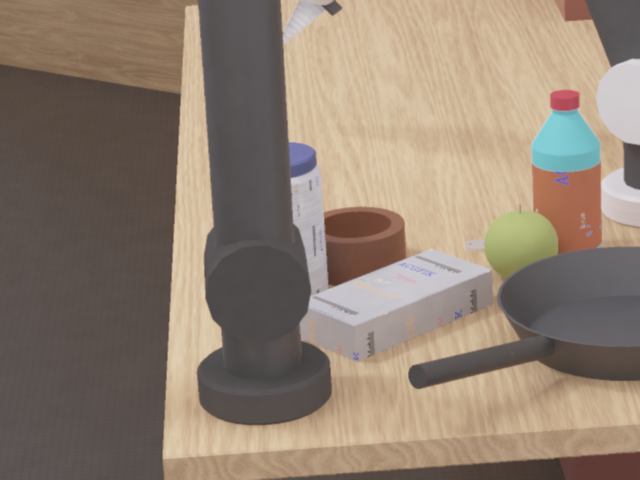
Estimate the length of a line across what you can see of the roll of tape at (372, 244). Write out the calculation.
Actual size ~ 8.4 cm
Opposite edges: (326, 247), (405, 242)
Size in the image = sqrt((405 - 326)**2 + (247 - 242)**2) = 79 px
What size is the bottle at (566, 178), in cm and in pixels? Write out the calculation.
Actual size ~ 16.4 cm
Opposite edges: (564, 90), (568, 251)
Size in the image = sqrt((568 - 564)**2 + (251 - 90)**2) = 161 px
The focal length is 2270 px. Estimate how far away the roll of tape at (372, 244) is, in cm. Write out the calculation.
Distance = focal length * actual size / size in the image = 2270 * 8.4 / 79 = 241.4 cm
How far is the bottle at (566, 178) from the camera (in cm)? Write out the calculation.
Distance = focal length * actual size / size in the image = 2270 * 16.4 / 161 = 231.2 cm
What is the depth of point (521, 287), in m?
2.190
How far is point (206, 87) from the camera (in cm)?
194.7
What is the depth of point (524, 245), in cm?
225.1
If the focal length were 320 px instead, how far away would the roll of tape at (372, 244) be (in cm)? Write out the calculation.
Distance = focal length * actual size / size in the image = 320 * 8.4 / 79 = 34.0 cm
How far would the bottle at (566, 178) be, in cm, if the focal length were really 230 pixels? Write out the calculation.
Distance = focal length * actual size / size in the image = 230 * 16.4 / 161 = 23.4 cm
